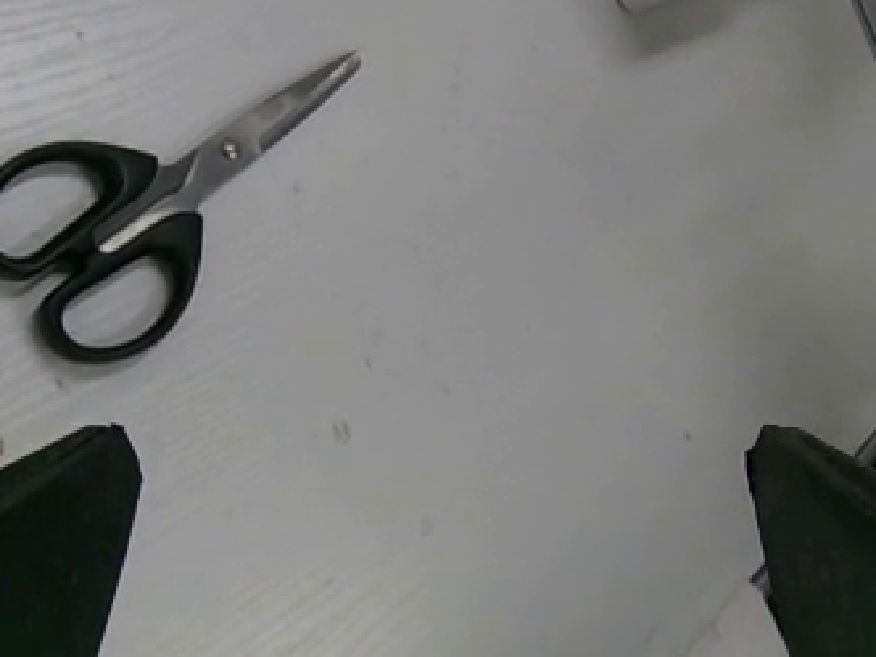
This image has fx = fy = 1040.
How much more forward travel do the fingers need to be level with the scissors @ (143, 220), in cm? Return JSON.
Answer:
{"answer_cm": 13.9}
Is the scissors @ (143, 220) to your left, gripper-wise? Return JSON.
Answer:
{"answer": true}
